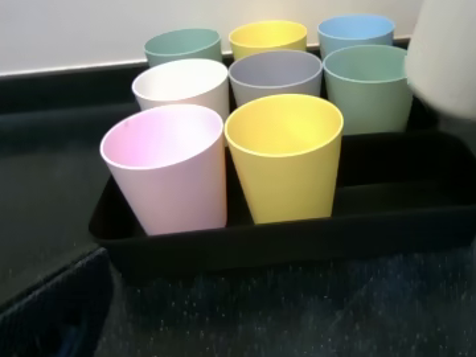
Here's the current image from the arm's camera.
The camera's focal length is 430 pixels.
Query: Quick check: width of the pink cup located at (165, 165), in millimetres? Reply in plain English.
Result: A grasp on the pink cup located at (165, 165) requires a jaw opening of about 69 millimetres.
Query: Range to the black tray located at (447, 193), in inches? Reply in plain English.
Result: Looking through the camera, the black tray located at (447, 193) is about 13.9 inches away.
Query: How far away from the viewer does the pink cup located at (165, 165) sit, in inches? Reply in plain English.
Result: Measured from the camera, the pink cup located at (165, 165) is 9.9 inches away.
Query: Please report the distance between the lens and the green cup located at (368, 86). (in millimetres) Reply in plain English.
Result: The green cup located at (368, 86) lies at roughly 349 millimetres from the camera.
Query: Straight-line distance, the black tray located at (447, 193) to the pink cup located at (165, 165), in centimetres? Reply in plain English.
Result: The distance of the black tray located at (447, 193) from the pink cup located at (165, 165) is about 22.7 centimetres.
